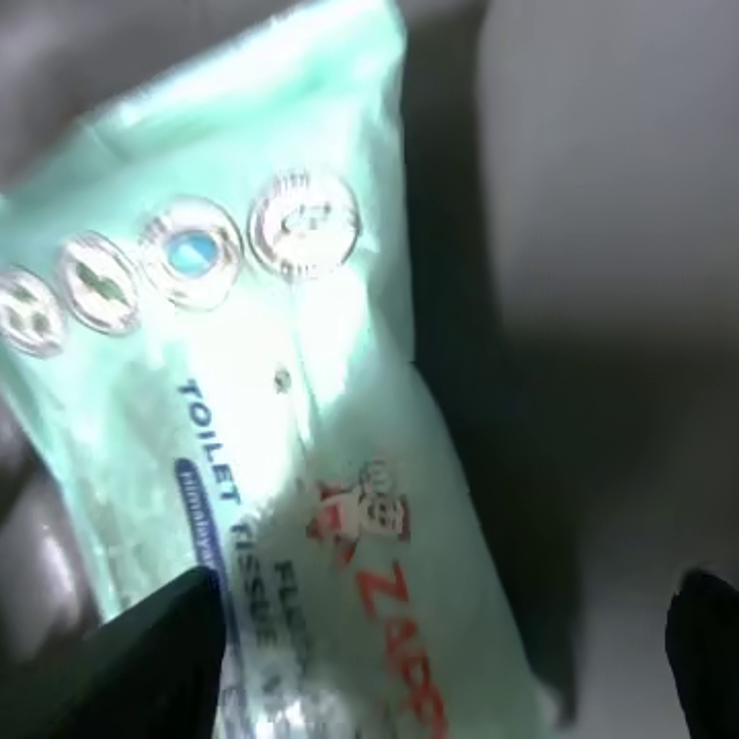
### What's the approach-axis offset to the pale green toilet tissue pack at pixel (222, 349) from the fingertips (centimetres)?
about 1.1 cm

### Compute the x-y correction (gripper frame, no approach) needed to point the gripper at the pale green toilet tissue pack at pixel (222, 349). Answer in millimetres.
left 29 mm and up 35 mm

